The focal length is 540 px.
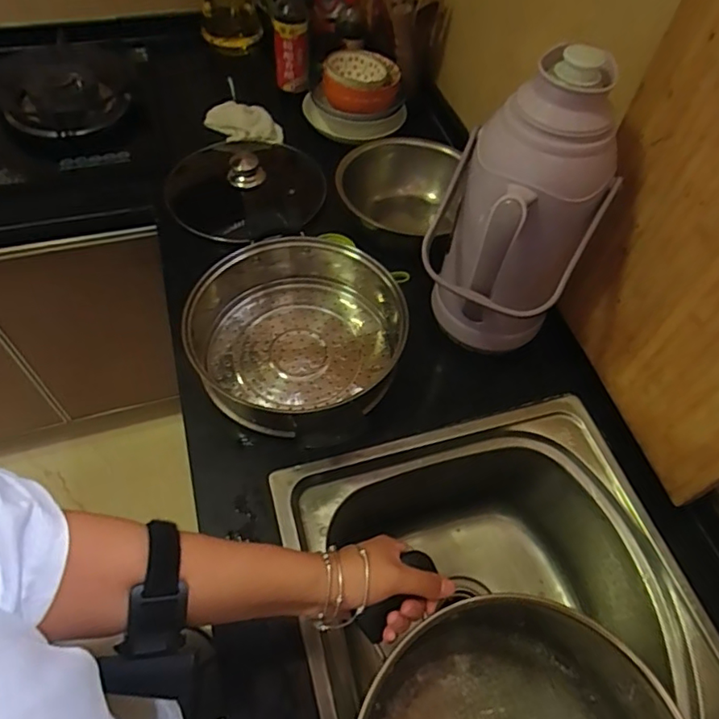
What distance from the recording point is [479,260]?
59.2 centimetres

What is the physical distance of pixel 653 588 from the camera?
0.617 metres

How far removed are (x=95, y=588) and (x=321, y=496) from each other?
0.340 meters

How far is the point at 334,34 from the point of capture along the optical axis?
1117mm

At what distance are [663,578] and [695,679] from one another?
9.9 cm

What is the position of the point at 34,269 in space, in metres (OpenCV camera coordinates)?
(-0.588, -0.163, 0.997)

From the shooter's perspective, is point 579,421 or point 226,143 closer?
point 579,421

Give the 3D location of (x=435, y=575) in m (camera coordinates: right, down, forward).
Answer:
(0.064, 0.180, 0.457)

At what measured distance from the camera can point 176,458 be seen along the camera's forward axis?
144.6 centimetres

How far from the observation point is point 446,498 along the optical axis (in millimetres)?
781

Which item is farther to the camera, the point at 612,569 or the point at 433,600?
the point at 612,569

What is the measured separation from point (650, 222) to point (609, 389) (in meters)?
0.222

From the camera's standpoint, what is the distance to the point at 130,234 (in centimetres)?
98.7

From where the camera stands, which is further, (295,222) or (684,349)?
(295,222)

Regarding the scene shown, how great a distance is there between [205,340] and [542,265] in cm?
45.6

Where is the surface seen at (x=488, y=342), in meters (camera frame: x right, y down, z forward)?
(0.178, -0.023, 0.748)

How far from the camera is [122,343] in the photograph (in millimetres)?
1230

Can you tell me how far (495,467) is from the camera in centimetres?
76.0

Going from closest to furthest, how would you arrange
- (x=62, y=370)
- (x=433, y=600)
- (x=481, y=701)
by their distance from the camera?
1. (x=433, y=600)
2. (x=481, y=701)
3. (x=62, y=370)

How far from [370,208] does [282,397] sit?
42.2 centimetres

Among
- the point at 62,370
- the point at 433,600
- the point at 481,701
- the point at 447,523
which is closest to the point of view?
the point at 433,600

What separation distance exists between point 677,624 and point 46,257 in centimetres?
109.0

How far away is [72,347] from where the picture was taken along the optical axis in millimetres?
1190
